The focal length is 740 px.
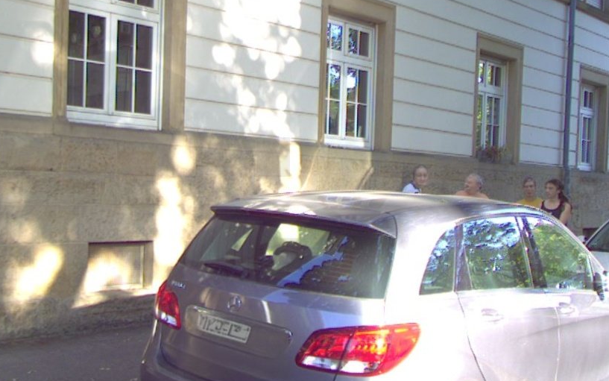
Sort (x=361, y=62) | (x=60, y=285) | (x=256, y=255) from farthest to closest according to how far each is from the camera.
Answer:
(x=361, y=62) → (x=60, y=285) → (x=256, y=255)

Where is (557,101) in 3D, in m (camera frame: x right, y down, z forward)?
(4.57, -1.58, 14.50)

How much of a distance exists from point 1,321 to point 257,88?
395cm

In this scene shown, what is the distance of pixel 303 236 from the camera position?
3.77 m

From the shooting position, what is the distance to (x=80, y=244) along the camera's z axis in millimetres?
6866

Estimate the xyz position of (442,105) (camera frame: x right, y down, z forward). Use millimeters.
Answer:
(2041, -1232, 11672)

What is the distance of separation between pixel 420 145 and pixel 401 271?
7.92 m

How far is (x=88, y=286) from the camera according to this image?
7.00 metres

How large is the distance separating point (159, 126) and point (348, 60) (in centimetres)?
343

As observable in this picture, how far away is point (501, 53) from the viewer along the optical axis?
13.3 meters

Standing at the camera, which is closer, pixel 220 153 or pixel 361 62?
pixel 220 153

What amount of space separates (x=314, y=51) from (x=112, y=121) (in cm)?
303

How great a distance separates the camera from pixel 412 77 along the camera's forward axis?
1105cm

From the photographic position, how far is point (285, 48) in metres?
9.02

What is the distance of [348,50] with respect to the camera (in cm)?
1029

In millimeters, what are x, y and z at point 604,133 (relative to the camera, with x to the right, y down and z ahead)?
(6133, -1138, 16510)

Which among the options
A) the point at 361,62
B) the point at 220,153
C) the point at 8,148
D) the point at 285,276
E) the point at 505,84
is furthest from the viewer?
the point at 505,84

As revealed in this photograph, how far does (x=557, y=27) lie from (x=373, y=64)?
5.28 meters

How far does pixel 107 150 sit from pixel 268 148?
2.28m

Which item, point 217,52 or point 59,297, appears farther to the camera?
point 217,52

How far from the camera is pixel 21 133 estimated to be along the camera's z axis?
6397mm

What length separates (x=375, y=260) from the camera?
3.53 metres

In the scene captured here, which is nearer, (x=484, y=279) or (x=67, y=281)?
(x=484, y=279)
